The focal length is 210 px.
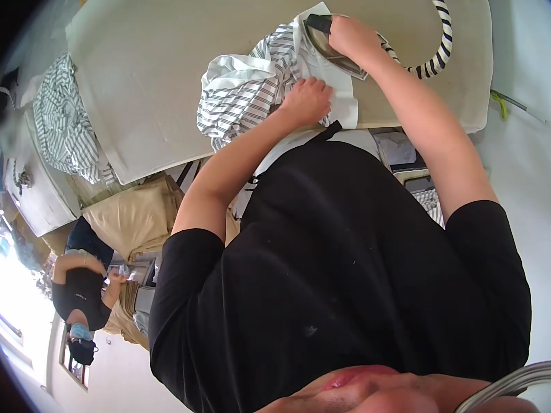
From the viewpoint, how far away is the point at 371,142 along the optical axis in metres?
0.536

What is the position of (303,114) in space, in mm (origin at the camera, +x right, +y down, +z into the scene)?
(56, -198, 424)

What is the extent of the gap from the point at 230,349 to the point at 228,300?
0.157ft

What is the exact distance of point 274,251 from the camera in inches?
8.27

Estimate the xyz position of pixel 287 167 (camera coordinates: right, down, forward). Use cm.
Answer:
(1.9, -6.5, 35.4)

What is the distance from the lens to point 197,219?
31.3 centimetres

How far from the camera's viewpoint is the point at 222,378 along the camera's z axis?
142 mm

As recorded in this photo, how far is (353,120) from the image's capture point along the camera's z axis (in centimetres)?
51.2

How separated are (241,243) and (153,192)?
2.361 ft

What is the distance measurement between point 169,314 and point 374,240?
9.10 inches

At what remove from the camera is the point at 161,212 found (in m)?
0.785

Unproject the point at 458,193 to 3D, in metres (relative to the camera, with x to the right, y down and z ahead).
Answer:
(0.222, -0.017, 0.190)

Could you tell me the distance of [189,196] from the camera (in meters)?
0.348

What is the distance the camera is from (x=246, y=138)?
38.9cm

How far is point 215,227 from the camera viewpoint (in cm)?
31.7
